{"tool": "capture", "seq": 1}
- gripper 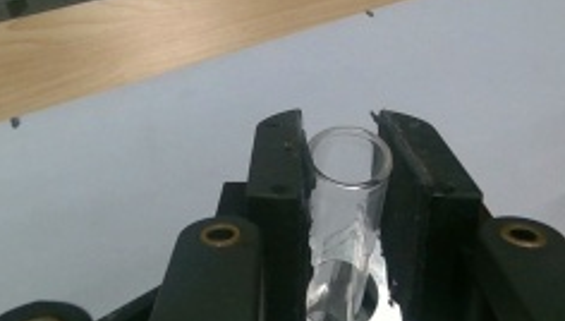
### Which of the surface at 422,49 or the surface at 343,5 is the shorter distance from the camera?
The surface at 422,49

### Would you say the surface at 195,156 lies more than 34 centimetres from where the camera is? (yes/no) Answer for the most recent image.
No

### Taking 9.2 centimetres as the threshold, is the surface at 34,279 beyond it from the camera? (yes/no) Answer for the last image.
Yes

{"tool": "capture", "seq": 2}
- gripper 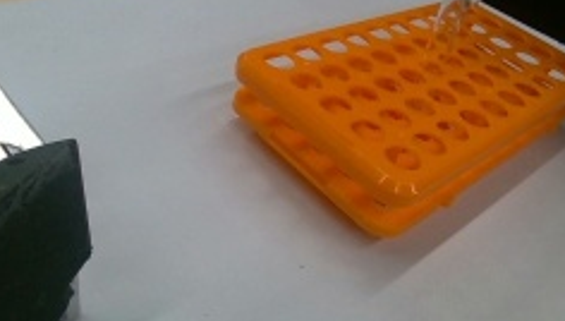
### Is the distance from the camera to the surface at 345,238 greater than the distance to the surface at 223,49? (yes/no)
No

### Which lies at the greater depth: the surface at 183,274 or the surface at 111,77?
The surface at 111,77

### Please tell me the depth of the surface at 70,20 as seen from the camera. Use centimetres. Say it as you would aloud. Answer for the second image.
Thirty-six centimetres

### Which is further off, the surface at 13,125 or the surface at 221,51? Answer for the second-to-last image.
The surface at 221,51

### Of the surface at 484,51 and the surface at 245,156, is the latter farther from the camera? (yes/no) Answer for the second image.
No

